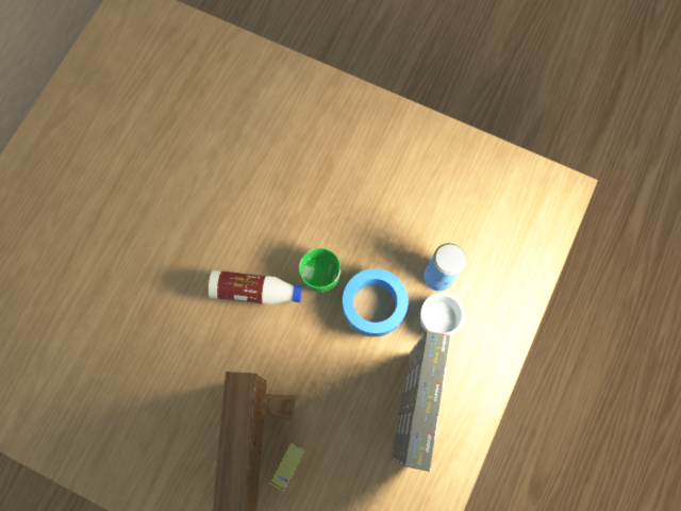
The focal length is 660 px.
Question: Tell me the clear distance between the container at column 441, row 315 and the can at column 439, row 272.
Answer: 1.3 cm

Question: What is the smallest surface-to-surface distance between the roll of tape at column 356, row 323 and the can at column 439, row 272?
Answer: 4.5 cm

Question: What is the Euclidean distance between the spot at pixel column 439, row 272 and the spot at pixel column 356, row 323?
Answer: 16.8 cm

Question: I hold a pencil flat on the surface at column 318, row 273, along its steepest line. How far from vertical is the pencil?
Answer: 90°

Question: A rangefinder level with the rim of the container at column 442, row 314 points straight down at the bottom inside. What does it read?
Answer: 4.4 cm

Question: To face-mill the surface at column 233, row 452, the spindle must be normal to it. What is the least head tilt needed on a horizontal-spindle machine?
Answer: 90°

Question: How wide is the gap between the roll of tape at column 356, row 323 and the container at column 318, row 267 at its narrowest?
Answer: 1.9 cm

